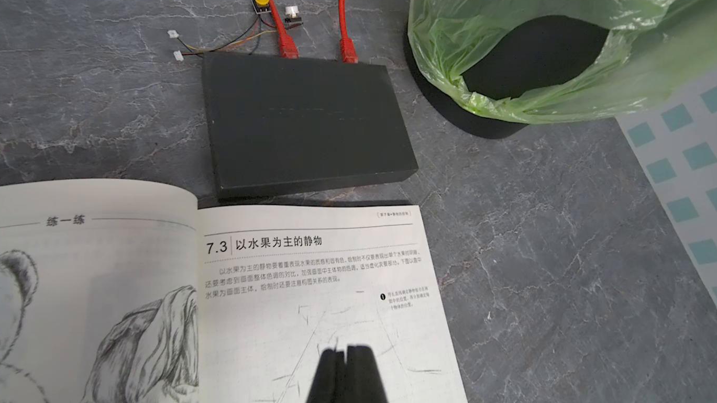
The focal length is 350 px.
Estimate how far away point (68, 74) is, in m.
0.24
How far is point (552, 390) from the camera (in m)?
0.29
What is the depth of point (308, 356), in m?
0.21
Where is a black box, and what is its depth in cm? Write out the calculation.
Location: (307, 130)
Endpoints: (303, 59), (316, 190)
Size in the image = sqrt((316 - 303)**2 + (190 - 59)**2) = 132 px
Actual size ~ 10.5 cm
Distance from the camera = focal length * actual size / size in the image = 350 * 10.5 / 132 = 27.8 cm
